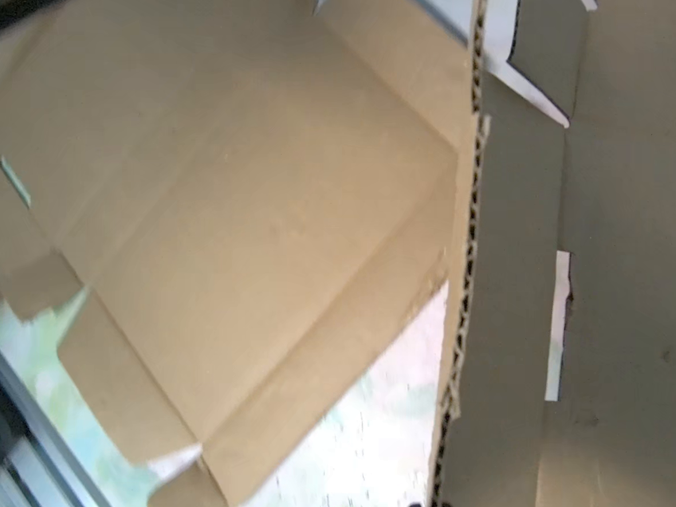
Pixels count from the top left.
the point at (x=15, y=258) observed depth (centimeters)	40.0
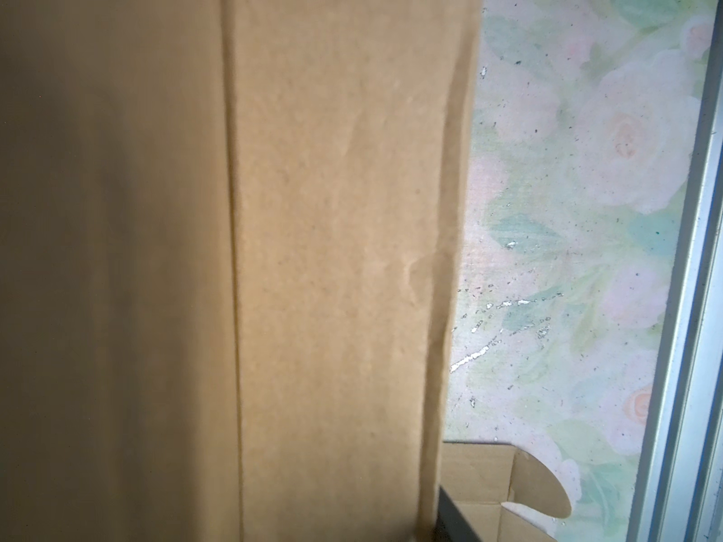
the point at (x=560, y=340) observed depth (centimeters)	24.7
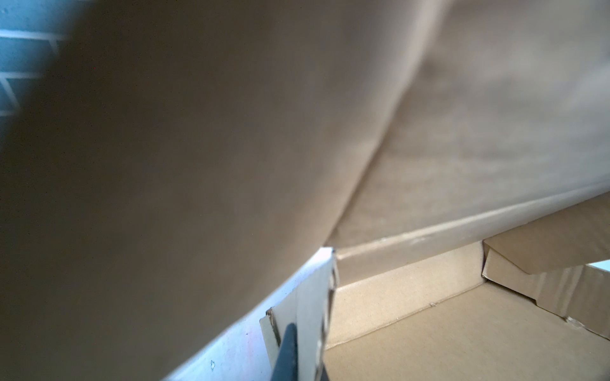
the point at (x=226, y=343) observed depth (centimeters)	20.6
